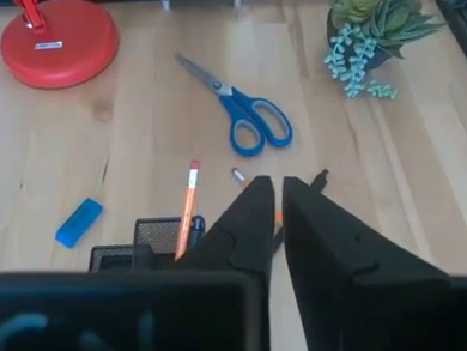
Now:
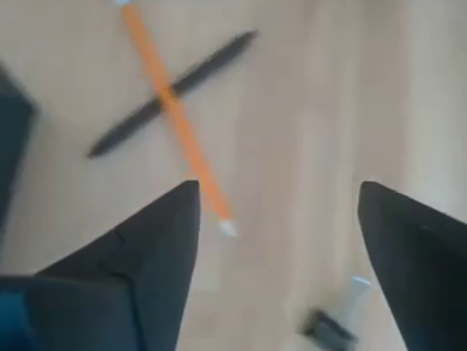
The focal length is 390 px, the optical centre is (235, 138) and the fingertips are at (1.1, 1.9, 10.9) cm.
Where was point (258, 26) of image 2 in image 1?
[325, 165]
